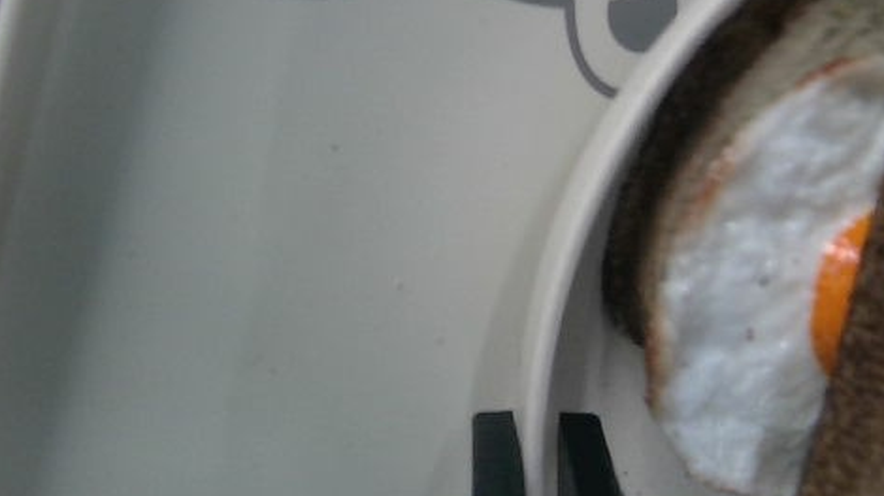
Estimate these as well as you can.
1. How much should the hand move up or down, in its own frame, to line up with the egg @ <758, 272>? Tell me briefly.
It's 36 millimeters up.
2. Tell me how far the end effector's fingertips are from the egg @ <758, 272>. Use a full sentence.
Right now, the egg @ <758, 272> is 55 millimeters from the gripper tips.
